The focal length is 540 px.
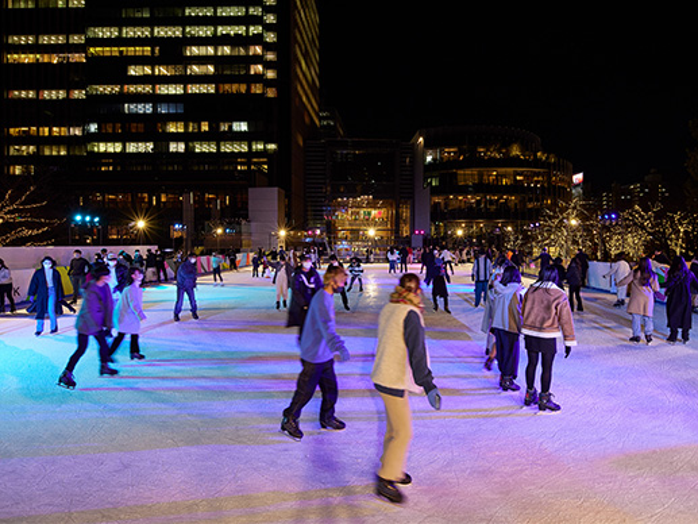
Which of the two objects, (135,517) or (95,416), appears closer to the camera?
(135,517)

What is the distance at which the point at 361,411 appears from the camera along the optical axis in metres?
5.70

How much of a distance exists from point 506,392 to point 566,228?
1730 inches

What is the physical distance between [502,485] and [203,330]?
8.67 metres

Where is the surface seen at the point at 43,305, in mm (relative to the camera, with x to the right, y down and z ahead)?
(-5894, 852, 10618)

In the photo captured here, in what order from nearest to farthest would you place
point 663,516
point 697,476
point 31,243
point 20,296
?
1. point 663,516
2. point 697,476
3. point 20,296
4. point 31,243

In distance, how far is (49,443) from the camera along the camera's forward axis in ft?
16.1

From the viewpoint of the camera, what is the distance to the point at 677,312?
9.41m

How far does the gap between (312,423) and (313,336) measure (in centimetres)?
111

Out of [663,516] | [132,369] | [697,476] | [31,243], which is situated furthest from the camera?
[31,243]

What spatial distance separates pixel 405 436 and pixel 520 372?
172 inches

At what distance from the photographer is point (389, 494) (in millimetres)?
3634

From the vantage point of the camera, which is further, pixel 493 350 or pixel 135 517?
pixel 493 350

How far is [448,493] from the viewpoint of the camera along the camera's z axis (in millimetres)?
3743

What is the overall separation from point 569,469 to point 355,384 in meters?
3.12

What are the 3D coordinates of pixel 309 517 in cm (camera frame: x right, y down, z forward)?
(-25, 162, 340)

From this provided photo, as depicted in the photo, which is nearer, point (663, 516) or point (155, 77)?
point (663, 516)

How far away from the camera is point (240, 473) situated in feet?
13.7

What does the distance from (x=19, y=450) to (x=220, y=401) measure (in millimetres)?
1986

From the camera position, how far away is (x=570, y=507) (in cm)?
351

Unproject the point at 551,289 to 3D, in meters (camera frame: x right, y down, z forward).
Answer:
(2.12, 0.29, 5.51)

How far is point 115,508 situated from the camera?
11.8 ft

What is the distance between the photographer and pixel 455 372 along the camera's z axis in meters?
7.48
